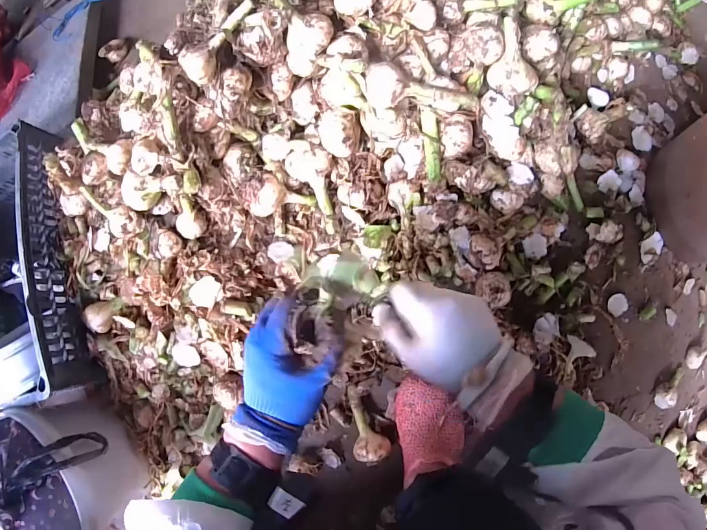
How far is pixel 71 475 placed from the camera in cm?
37.3

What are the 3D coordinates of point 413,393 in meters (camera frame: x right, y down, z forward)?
(0.081, 0.176, 0.524)

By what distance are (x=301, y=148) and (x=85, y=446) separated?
1.694ft

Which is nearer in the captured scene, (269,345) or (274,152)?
(269,345)

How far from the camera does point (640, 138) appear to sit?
20.87 inches

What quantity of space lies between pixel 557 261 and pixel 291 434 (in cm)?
44.5

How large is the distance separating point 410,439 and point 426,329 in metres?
0.26

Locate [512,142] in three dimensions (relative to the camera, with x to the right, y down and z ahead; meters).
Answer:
(0.205, -0.157, 0.468)

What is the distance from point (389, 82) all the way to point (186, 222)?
1.047ft

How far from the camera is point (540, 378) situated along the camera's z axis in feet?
1.03

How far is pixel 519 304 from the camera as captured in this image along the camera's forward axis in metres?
0.55

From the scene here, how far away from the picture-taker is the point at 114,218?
0.48 metres

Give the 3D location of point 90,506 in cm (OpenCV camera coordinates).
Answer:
(-36.3, 34.0, 38.9)

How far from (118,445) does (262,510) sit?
0.37 meters

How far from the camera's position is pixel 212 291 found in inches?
20.23

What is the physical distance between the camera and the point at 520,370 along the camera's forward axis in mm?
309

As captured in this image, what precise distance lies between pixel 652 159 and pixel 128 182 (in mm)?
817

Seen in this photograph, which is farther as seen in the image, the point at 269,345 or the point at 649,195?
the point at 649,195

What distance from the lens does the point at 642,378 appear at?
51.9 cm

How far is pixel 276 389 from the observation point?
0.31 m
